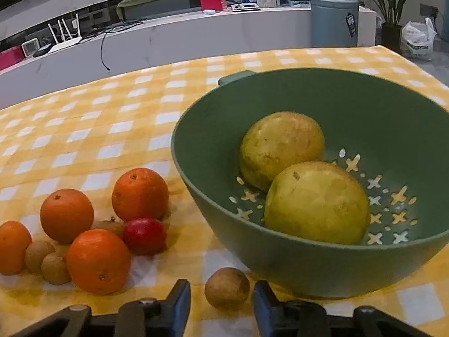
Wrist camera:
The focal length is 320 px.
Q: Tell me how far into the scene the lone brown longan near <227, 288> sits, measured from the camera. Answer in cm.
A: around 18.0cm
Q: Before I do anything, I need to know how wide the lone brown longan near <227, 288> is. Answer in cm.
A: around 2.7cm
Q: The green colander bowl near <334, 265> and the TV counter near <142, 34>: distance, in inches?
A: around 67.9in
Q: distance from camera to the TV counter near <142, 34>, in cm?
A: around 147.8cm
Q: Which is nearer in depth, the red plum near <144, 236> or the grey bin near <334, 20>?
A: the red plum
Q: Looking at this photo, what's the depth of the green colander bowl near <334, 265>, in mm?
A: around 131mm
